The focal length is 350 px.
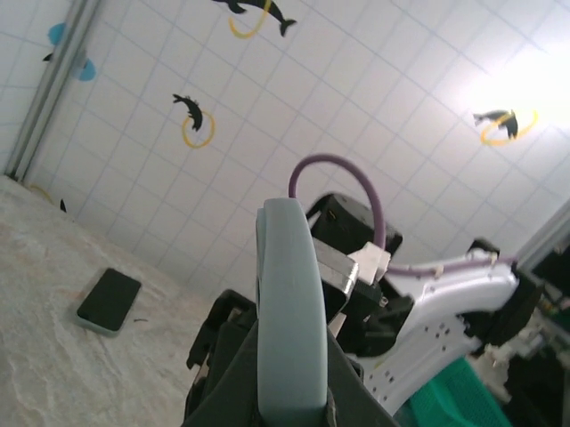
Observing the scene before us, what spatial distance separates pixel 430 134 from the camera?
71.8 cm

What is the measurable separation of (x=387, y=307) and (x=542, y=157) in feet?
2.076

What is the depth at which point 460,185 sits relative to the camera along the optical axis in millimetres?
746

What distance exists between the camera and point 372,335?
0.983 feet

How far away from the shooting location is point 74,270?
61.1 centimetres

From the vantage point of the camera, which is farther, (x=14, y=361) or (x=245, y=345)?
(x=14, y=361)

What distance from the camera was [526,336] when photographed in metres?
0.872

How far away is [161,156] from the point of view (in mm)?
754

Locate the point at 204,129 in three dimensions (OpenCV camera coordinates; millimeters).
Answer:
(-168, -181, 734)

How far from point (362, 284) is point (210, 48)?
0.654 m

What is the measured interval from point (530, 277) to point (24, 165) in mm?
938

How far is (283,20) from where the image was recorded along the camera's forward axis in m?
0.667

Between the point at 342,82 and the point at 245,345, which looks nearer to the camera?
the point at 245,345

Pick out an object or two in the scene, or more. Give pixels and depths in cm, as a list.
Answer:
- phone case [109,301]: 58.6 cm

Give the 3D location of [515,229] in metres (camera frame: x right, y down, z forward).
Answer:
(0.514, 0.031, 0.769)

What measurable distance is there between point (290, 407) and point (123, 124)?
791mm

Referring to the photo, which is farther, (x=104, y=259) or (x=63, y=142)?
(x=63, y=142)

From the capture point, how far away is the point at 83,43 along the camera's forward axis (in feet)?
2.241
